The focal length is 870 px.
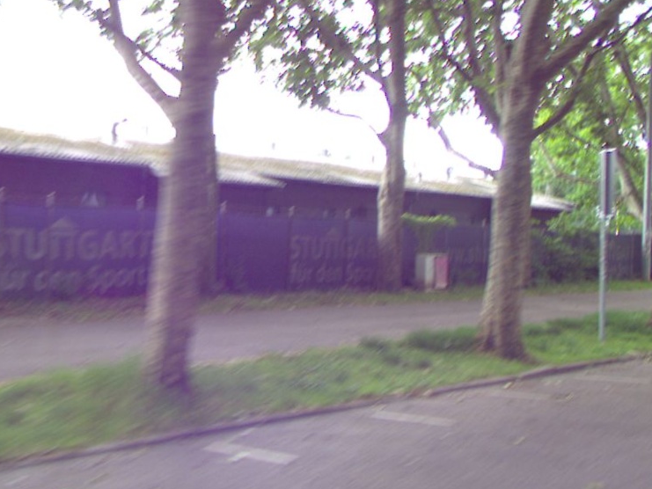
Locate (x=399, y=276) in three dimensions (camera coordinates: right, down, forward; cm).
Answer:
(188, 84, 2445)

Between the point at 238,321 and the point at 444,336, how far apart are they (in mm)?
3574

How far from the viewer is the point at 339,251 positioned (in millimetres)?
24801

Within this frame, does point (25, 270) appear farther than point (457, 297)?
No

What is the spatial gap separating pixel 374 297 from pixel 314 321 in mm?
5750

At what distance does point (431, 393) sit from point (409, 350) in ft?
9.00

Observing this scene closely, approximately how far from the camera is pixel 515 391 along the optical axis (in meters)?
11.2

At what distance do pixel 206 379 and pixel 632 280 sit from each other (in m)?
28.2

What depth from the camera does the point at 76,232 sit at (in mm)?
17612

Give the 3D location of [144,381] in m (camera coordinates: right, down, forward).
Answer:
(-1.83, 1.35, 8.73)

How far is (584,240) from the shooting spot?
36902 mm

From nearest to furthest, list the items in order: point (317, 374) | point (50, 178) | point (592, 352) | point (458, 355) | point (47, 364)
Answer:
point (47, 364), point (317, 374), point (458, 355), point (592, 352), point (50, 178)

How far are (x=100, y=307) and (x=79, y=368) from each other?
24.2 feet

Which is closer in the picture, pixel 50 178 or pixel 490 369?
pixel 490 369

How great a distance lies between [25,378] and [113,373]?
0.98 m

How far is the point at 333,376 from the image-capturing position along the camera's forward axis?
37.4 feet

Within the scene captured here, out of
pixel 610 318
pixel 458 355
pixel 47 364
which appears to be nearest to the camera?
pixel 47 364

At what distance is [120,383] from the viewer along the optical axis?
8700 mm

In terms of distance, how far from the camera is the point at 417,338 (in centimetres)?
1451

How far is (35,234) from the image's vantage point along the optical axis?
55.2ft

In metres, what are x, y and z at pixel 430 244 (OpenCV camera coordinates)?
(3.08, 0.01, 28.05)

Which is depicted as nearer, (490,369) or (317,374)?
(317,374)

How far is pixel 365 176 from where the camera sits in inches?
1353
